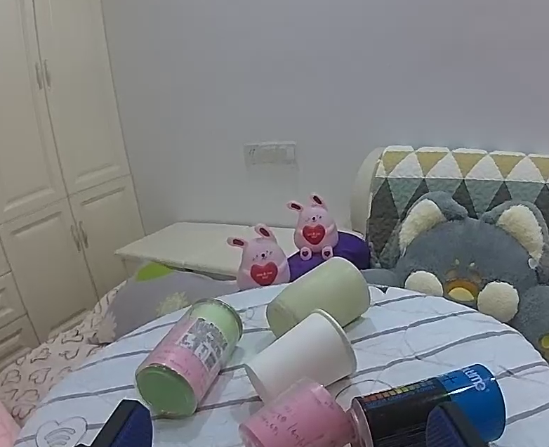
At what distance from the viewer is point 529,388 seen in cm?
33.1

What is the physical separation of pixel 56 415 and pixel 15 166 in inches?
67.33

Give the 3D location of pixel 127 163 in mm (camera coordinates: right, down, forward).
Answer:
(-782, -339, 2221)

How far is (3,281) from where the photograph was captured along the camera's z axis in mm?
1684

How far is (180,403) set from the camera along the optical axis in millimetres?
368

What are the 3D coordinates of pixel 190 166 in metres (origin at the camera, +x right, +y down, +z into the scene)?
(-0.381, -0.264, 1.953)

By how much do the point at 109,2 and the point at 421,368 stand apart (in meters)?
2.278

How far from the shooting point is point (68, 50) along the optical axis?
1.886 m

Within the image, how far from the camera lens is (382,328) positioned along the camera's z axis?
47.8 cm

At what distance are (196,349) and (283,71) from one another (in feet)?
4.269

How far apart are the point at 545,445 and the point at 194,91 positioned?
1792 millimetres

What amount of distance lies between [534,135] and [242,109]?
3.497 feet

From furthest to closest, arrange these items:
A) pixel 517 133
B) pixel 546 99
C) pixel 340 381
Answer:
pixel 517 133 > pixel 546 99 > pixel 340 381

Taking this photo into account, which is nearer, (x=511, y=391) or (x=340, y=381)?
(x=511, y=391)

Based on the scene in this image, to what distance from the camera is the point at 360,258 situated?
3.769 ft

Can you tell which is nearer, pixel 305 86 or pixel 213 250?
pixel 305 86

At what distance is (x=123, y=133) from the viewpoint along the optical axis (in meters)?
2.187

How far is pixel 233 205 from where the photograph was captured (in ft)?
6.112

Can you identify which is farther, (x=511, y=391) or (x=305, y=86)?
(x=305, y=86)

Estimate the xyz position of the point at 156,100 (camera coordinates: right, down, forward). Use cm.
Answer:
(-55.2, -59.3, 195.3)

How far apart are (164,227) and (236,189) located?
22.84 inches

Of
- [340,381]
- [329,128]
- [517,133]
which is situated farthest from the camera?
[329,128]

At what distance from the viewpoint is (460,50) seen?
1.106m
